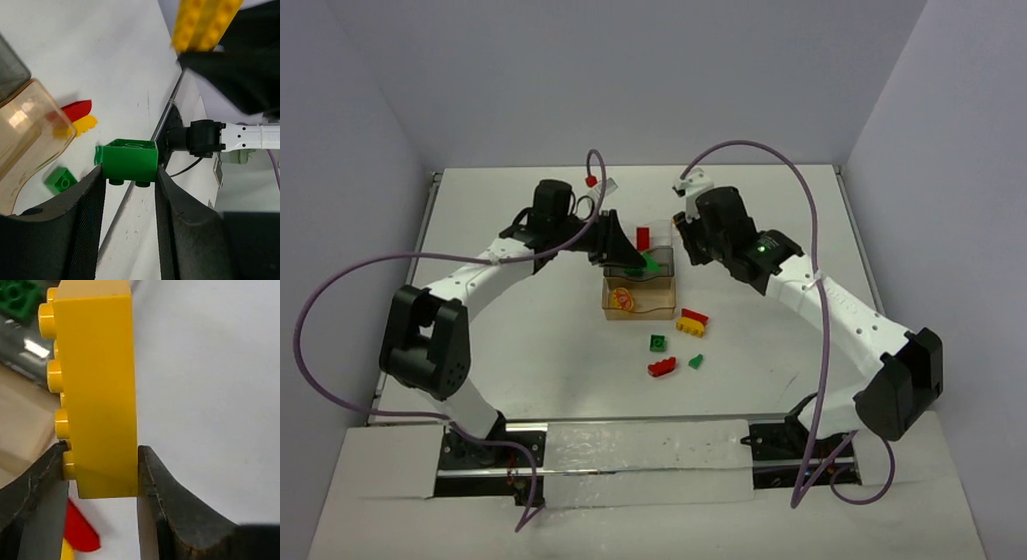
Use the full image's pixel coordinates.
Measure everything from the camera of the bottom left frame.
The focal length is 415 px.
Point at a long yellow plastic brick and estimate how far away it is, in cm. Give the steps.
Position in the image: (94, 375)
Endpoints: (49, 385), (135, 382)
Size in the image = sqrt((135 - 49)**2 + (385 - 382)**2) = 86 px
Real size ~ 2.4 cm
Distance from the camera = focal length * real size / size in the image = 415 * 2.4 / 86 = 11.6 cm
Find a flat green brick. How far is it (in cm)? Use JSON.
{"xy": [6, 287], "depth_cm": 33.8}
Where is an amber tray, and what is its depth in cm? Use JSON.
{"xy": [9, 432], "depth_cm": 35.5}
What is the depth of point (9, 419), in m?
0.355
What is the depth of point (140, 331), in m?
0.370
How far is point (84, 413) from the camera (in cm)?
11.7
